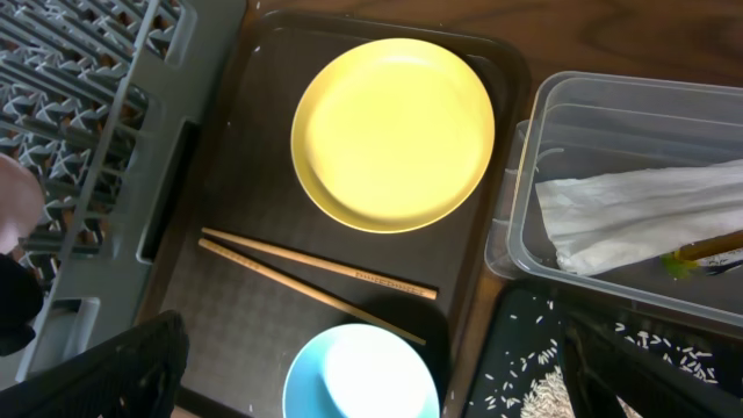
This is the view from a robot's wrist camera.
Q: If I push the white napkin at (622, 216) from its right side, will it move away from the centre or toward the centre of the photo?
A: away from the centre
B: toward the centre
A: B
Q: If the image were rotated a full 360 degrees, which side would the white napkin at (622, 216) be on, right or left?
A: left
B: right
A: B
